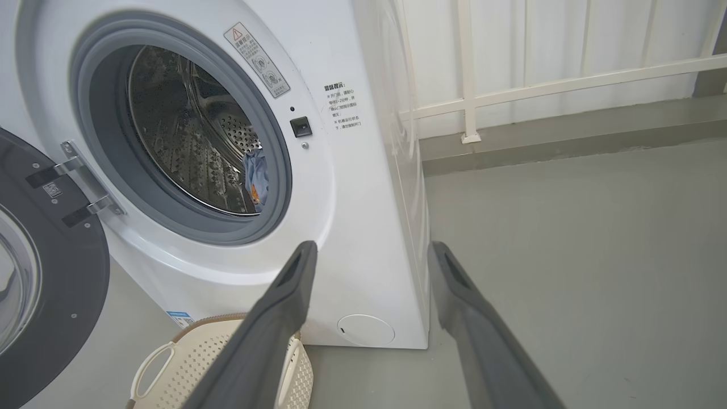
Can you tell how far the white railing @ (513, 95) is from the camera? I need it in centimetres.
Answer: Approximately 98.7 cm
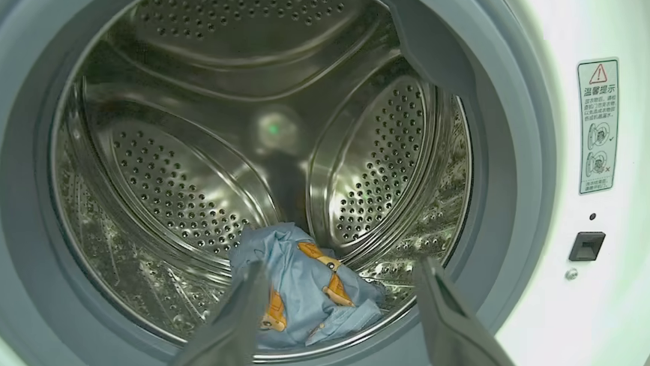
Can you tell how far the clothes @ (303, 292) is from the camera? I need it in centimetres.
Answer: Approximately 33.8 cm
